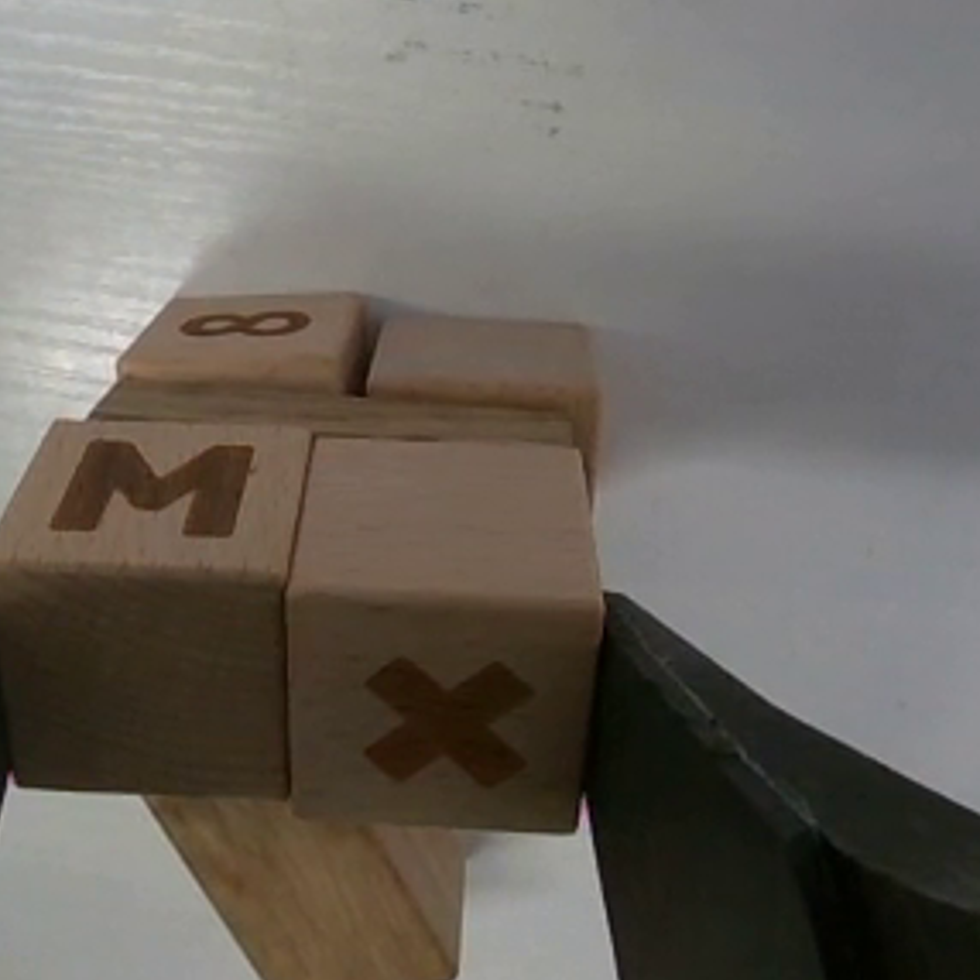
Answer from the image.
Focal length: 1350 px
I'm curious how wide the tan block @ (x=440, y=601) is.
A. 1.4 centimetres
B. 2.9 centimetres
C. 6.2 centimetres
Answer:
B
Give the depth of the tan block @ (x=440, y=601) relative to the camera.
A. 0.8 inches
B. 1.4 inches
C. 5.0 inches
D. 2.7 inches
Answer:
C
